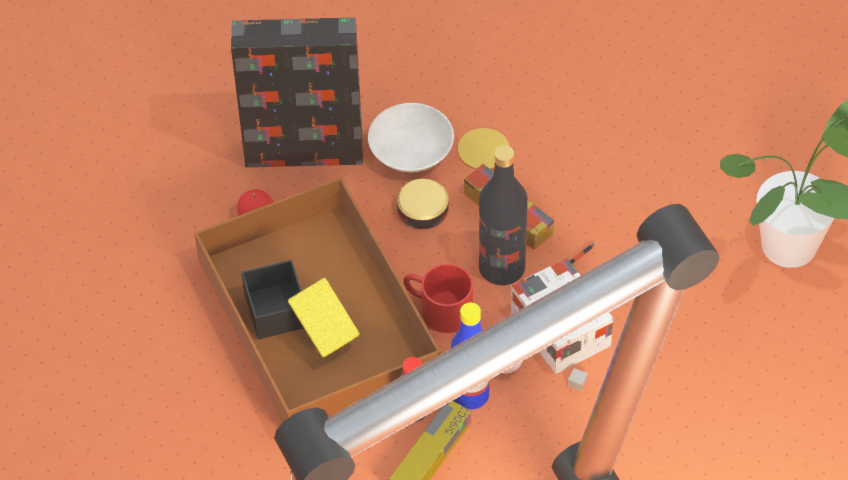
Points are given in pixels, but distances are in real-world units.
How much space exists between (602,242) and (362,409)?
996mm

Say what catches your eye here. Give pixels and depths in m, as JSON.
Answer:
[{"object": "bottle", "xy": [502, 223], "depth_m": 3.796}, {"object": "block", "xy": [577, 379], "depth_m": 3.803}]

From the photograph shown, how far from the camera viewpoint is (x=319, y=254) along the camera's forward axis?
397.2 cm

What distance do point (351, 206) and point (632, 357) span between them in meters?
0.823

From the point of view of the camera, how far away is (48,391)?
3828mm

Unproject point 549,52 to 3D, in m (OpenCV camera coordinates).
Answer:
(0.219, -0.327, 4.222)

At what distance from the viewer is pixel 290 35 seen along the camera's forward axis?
384.5 cm

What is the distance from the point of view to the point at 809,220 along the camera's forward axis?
3.858 metres

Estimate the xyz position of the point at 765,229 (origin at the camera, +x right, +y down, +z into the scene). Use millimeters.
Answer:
(547, -17, 3882)

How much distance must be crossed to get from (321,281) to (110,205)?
443 millimetres

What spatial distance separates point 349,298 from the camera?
12.860 ft

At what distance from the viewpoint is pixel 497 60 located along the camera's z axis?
4.213m

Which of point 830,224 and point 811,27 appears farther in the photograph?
point 811,27

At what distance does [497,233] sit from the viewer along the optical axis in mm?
3820

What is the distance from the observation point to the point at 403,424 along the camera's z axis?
3.091 metres

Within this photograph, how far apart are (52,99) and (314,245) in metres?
0.559

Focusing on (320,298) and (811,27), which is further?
(811,27)
